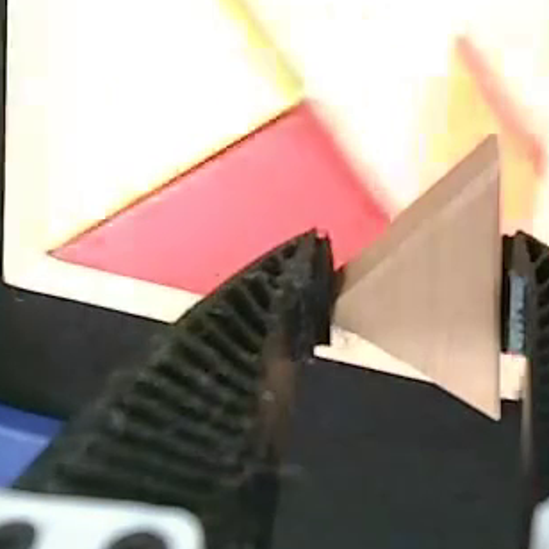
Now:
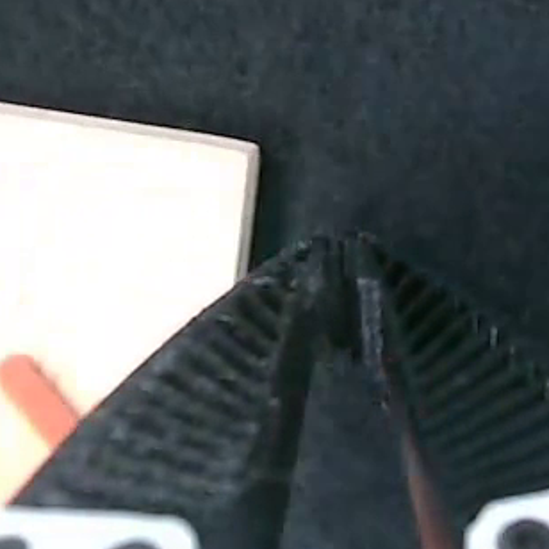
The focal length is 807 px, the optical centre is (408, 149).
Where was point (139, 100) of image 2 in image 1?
out of view
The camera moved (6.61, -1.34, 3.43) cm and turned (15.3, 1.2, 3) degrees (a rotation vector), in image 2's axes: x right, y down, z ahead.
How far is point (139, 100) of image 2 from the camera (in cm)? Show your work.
In image 1: out of view, so can't triangulate
Depth by eye: about 12.5 cm
